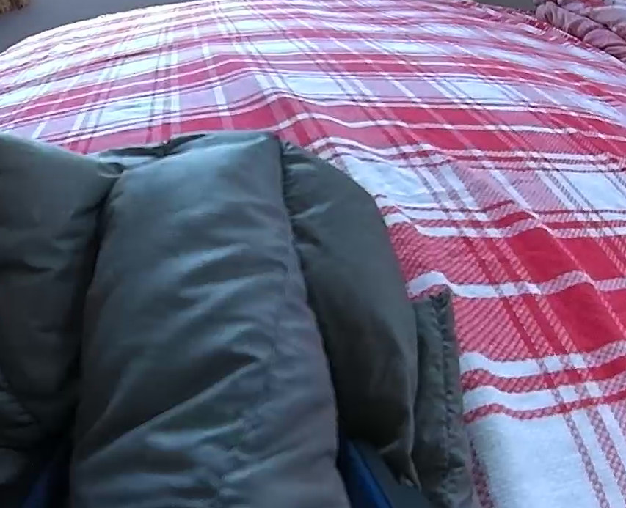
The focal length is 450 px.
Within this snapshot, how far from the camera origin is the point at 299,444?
0.083 metres

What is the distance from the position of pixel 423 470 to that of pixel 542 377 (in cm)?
7.1

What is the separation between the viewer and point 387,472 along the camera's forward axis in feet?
0.298

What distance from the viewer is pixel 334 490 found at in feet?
0.274

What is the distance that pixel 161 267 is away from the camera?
9.4cm

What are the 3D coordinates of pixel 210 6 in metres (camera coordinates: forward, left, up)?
(0.881, 0.189, 0.559)

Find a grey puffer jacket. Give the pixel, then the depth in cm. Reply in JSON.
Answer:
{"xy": [202, 281], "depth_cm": 9.3}

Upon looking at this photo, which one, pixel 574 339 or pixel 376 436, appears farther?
pixel 574 339

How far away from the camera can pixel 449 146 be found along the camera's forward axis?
0.957ft

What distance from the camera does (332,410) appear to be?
95 mm

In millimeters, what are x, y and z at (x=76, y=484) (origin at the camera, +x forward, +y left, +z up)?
(79, 50, -50)

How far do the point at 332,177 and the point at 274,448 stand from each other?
0.076 metres

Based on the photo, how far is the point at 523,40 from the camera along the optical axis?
0.688 meters

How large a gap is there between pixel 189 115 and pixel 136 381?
287mm

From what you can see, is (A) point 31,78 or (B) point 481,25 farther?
(B) point 481,25

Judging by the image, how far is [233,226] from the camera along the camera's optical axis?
102 mm

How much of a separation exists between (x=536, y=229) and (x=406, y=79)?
240 mm

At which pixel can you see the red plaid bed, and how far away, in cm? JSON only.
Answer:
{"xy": [583, 266], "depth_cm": 20.2}

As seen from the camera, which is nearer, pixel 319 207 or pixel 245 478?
pixel 245 478
